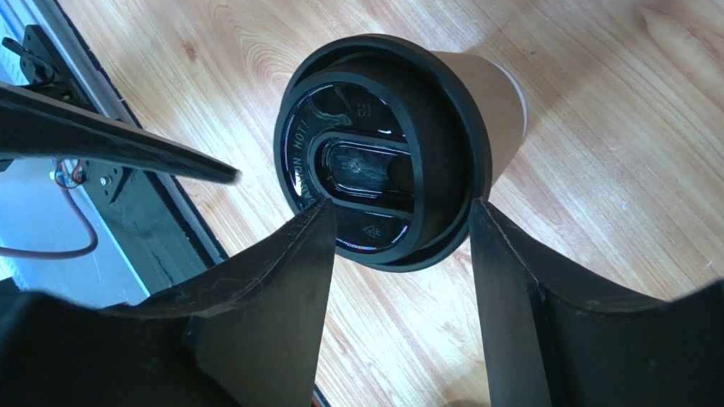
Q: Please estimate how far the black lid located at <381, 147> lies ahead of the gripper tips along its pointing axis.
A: Approx. 1.7 centimetres
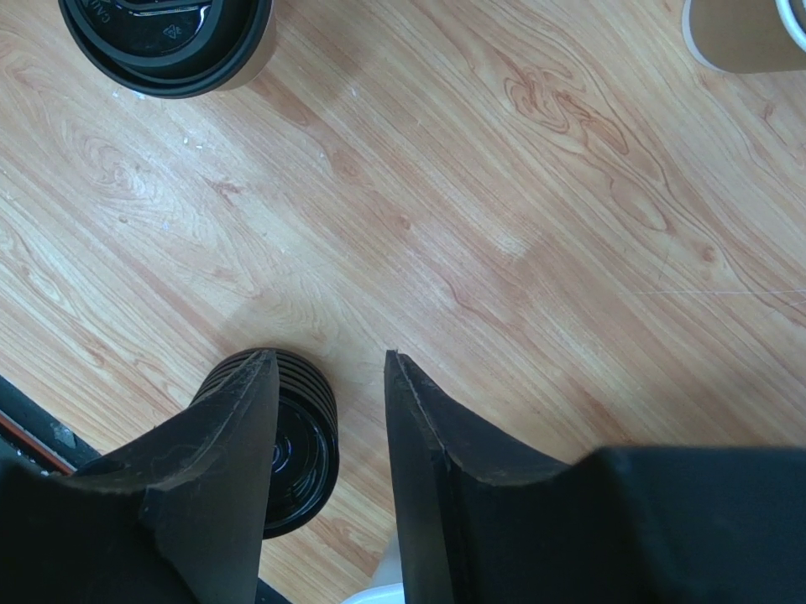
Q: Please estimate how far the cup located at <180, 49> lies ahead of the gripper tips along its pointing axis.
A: Approx. 12.9 centimetres
